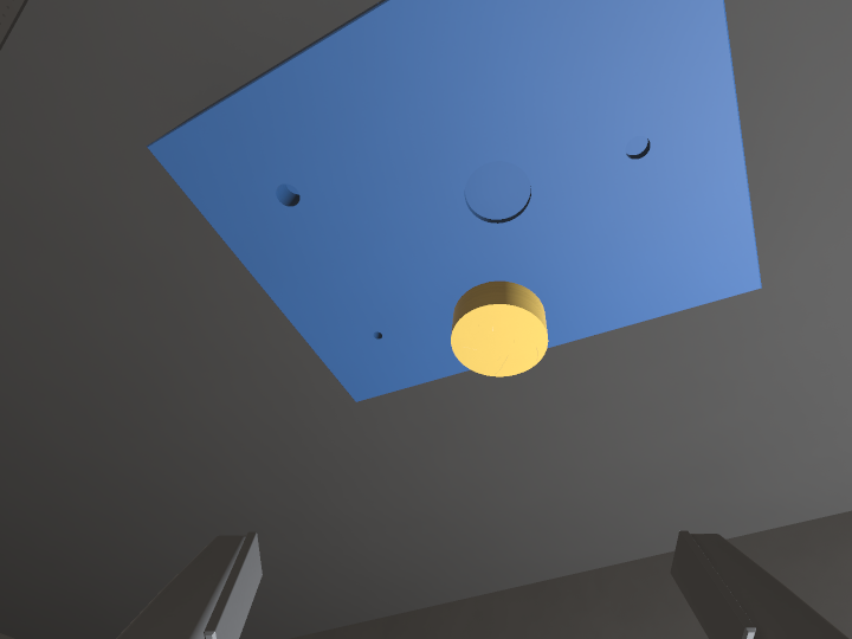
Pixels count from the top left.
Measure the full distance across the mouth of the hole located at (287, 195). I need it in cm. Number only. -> 1
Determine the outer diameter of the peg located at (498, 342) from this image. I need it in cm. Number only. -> 4
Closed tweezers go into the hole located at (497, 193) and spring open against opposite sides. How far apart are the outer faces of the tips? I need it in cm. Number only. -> 3
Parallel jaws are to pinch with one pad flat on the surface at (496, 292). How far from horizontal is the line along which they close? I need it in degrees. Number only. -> 0
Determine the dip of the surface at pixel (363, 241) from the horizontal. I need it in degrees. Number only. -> 0
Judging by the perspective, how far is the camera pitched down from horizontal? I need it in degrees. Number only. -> 51
